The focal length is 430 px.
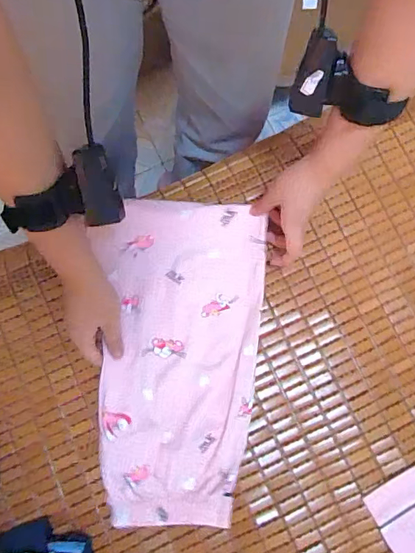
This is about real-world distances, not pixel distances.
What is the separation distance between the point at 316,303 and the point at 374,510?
25.1cm

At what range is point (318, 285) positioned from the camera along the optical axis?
55.7 centimetres

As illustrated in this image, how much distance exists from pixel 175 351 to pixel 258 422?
0.444 ft

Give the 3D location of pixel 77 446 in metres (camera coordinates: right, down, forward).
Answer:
(-0.156, 0.205, 0.522)

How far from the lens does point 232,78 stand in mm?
563

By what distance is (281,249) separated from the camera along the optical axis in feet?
1.818

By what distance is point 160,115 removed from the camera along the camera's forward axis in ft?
3.724

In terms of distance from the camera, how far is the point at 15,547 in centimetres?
48.2

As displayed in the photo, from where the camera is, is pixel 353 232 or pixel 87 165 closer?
pixel 87 165

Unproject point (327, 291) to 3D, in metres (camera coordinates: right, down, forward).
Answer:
(0.153, 0.019, 0.556)

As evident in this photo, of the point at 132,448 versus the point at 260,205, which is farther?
the point at 260,205

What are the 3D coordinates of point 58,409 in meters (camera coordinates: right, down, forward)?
(-0.183, 0.164, 0.532)

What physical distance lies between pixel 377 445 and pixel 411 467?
4.5 cm

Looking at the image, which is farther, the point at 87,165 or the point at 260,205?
the point at 260,205

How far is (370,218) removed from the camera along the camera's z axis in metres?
0.569

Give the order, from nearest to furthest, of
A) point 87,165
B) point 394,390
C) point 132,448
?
point 87,165 → point 132,448 → point 394,390

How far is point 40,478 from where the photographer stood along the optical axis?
1.700ft

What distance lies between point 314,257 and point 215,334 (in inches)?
6.52

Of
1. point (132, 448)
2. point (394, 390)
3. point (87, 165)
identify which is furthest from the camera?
point (394, 390)

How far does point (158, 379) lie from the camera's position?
0.510 m

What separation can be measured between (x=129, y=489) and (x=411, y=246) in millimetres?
454

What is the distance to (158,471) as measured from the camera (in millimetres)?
484

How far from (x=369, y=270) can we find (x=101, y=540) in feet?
1.508
